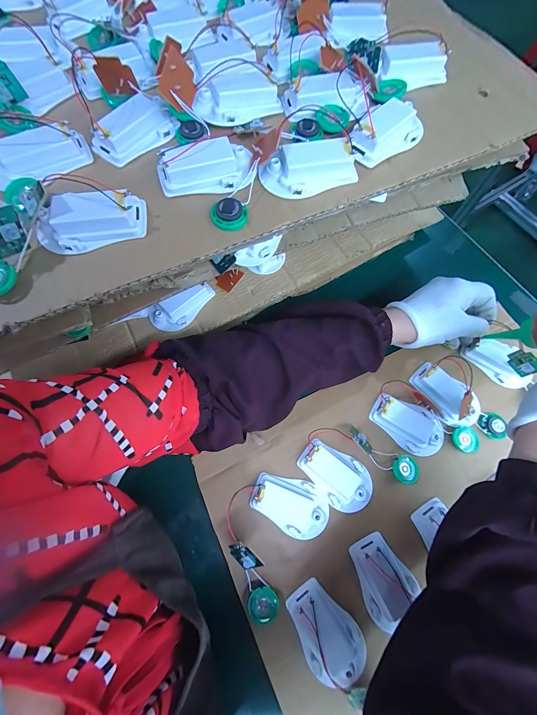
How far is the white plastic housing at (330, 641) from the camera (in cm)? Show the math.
Edges: (301, 585), (352, 687)
Real size ≈ 10.3 cm
Apparent size = √((352 − 301)² + (687 − 585)²) = 114 px
Focal length ≈ 280 px
Distance from the camera = focal length × real size ÷ apparent size = 280 × 10.3 ÷ 114 = 25.3 cm
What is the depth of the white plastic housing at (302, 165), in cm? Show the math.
Edges: (259, 180), (353, 158)
Real size ≈ 7.8 cm
Apparent size = √((353 − 259)² + (180 − 158)²) = 97 px
Distance from the camera = focal length × real size ÷ apparent size = 280 × 7.8 ÷ 97 = 22.5 cm
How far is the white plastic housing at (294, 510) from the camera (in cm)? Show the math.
Edges: (258, 477), (325, 529)
Real size ≈ 8.7 cm
Apparent size = √((325 − 258)² + (529 − 477)²) = 85 px
Distance from the camera = focal length × real size ÷ apparent size = 280 × 8.7 ÷ 85 = 28.7 cm
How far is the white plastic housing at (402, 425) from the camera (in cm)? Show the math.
Edges: (372, 407), (443, 443)
Real size ≈ 8.9 cm
Apparent size = √((443 − 372)² + (443 − 407)²) = 80 px
Distance from the camera = focal length × real size ÷ apparent size = 280 × 8.9 ÷ 80 = 31.1 cm
